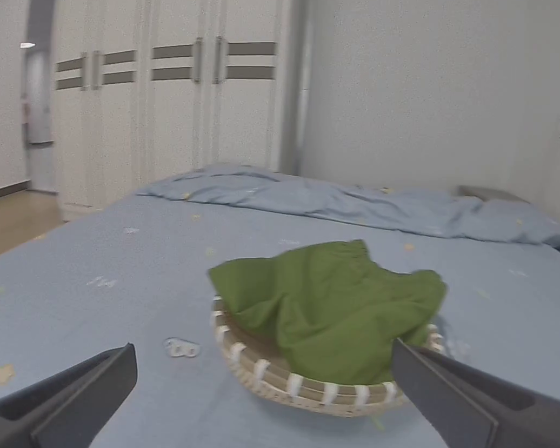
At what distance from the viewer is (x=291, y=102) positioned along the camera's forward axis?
157.1 centimetres

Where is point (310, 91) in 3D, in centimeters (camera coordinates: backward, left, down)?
(-171.6, -20.3, -86.3)

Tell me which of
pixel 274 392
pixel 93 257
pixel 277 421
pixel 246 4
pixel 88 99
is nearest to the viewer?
pixel 274 392

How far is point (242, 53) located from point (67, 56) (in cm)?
120.8

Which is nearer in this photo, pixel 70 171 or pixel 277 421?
pixel 277 421

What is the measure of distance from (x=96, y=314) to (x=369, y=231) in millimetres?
708

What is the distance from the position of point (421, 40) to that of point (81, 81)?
2.181 meters

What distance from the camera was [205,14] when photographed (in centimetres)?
116.9

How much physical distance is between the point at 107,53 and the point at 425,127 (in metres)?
2.046

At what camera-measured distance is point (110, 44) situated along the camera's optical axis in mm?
1271

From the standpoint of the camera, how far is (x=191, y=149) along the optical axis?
1430mm

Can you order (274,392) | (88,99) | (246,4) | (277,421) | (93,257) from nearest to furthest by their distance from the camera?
(274,392) < (277,421) < (93,257) < (246,4) < (88,99)

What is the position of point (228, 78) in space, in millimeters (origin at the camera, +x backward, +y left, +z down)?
(-1273, 249, -725)

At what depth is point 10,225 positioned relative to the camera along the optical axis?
157.4 cm

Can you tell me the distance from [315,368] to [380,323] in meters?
0.088

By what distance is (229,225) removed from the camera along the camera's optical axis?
76.9 centimetres

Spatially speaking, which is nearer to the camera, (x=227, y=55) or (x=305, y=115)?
(x=227, y=55)

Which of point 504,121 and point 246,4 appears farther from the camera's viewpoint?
point 504,121

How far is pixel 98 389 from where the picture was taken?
66 mm

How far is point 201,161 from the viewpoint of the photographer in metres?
1.448

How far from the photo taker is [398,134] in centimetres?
172.7

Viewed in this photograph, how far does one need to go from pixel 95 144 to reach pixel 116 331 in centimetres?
161.0

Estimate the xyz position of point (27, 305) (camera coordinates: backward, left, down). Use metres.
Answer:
(-0.346, 0.409, 0.140)
